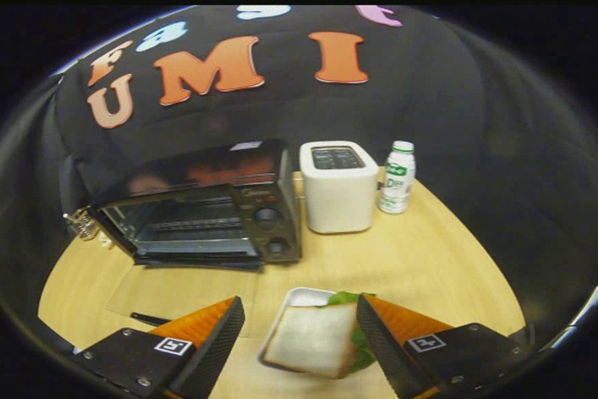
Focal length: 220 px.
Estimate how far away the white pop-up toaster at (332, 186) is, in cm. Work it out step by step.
True span ≈ 11.9 cm
Endpoints: (303, 188), (377, 185)
Span in the image = √((377 − 303)² + (188 − 185)²) = 74 px
Depth = focal length × true span / span in the image = 220 × 11.9 / 74 = 35.4 cm
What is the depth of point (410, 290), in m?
0.31
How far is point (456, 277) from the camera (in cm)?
30.7
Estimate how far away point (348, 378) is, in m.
0.22
